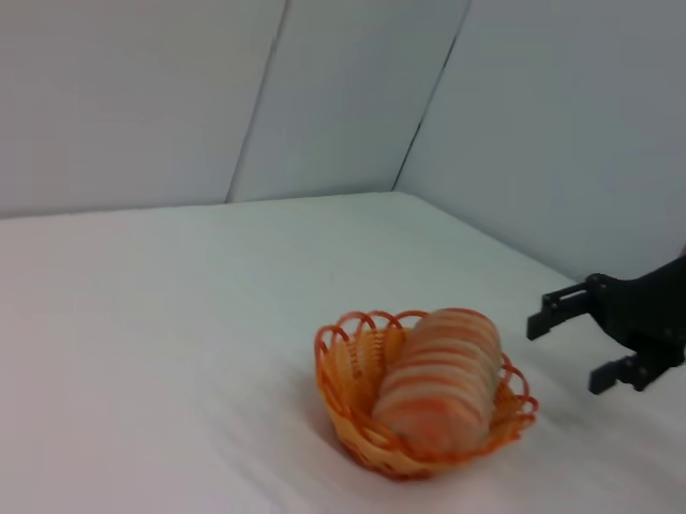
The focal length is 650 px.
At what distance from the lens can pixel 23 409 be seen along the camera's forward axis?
0.315m

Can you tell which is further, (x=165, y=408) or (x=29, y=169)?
(x=29, y=169)

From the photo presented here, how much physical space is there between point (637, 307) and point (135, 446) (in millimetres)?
332

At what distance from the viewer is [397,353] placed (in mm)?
424

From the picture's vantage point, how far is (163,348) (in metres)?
0.402

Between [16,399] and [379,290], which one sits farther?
[379,290]

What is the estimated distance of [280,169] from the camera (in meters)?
0.726

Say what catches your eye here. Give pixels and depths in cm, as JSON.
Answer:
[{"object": "basket", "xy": [343, 375], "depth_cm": 39.9}]

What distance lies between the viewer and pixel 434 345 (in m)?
0.391

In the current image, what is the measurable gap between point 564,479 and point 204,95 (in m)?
0.415

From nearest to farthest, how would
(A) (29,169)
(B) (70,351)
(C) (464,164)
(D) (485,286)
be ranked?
(B) (70,351) → (A) (29,169) → (D) (485,286) → (C) (464,164)

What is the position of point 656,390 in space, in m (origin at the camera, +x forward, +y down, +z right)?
(0.632, 0.125, 0.307)

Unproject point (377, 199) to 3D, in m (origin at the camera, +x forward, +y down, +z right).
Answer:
(0.898, -0.083, 0.058)

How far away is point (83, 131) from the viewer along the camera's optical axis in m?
0.493

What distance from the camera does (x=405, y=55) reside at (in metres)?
0.818

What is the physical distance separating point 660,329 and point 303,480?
0.842 feet

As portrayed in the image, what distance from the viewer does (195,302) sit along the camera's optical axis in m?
0.466

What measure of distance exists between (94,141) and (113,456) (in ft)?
0.923
